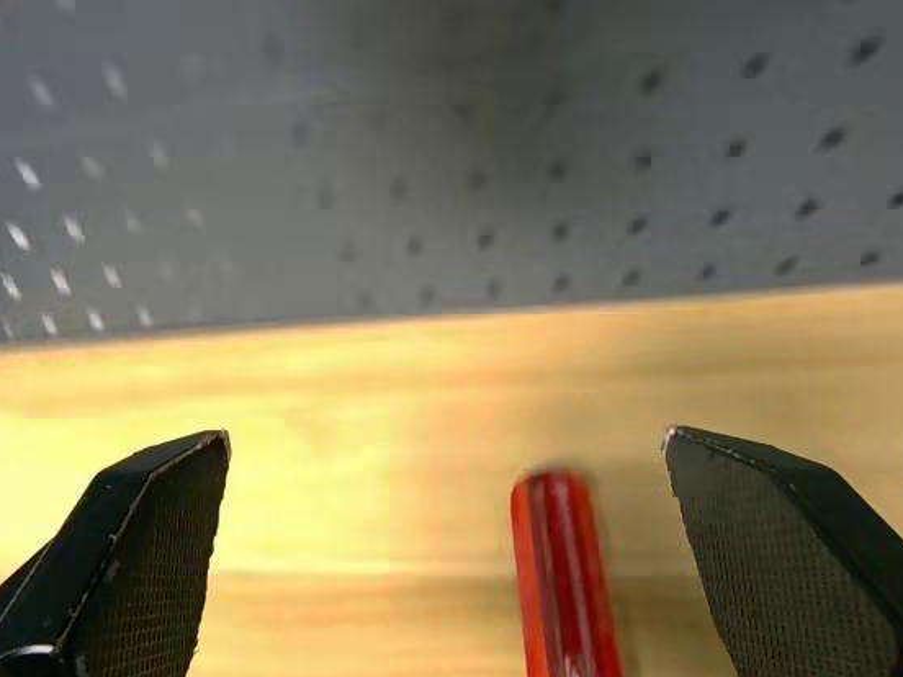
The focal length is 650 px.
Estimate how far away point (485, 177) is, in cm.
21.6
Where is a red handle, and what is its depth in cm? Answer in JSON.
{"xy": [561, 607], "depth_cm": 17.9}
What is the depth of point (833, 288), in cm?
23.2
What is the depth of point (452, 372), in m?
0.240
